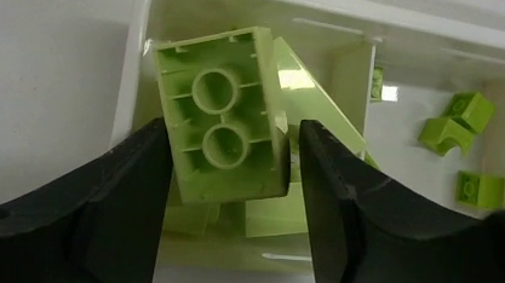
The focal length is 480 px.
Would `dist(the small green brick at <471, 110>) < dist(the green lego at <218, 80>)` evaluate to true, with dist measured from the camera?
No

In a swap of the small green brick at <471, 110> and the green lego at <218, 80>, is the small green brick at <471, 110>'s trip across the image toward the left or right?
Left

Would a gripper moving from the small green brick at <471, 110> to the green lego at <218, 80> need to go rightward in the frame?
No

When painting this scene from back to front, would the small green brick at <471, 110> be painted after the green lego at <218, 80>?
No

